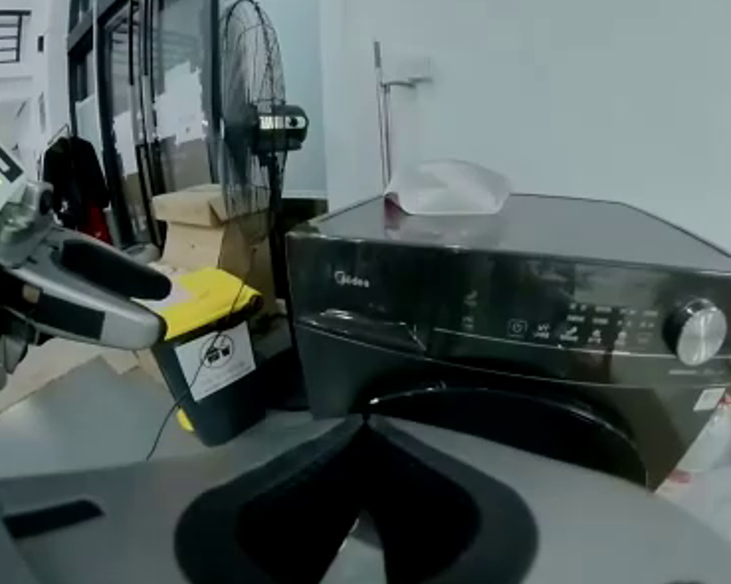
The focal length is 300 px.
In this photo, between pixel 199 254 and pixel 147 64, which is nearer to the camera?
pixel 199 254

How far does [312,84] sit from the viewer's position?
1.286 meters

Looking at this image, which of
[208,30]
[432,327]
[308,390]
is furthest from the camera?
[208,30]

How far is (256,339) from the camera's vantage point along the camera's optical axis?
1604 millimetres

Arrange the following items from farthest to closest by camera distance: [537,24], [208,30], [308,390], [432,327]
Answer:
[208,30] > [537,24] > [308,390] > [432,327]

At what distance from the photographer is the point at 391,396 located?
35.2 cm

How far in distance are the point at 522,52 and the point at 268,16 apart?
4.605ft

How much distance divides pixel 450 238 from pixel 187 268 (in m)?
1.445

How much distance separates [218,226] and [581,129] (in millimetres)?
1444

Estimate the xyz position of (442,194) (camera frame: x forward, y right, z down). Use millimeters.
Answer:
(432, 118, -147)

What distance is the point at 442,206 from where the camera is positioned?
433 millimetres

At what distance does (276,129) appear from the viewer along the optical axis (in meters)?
0.849

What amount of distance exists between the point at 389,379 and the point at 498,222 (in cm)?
25.3

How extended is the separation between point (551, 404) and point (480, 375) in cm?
8.5

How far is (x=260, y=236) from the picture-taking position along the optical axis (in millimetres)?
1475

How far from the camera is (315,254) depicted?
368mm

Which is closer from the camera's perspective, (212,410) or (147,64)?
(212,410)

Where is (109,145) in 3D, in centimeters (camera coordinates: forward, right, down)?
(211.6, -242.0, -133.9)

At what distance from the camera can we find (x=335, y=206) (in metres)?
1.148

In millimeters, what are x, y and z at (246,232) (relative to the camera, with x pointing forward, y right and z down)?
(1385, -581, -286)

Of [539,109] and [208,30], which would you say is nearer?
[539,109]

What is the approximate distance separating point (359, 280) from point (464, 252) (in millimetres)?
126

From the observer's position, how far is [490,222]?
14.69 inches
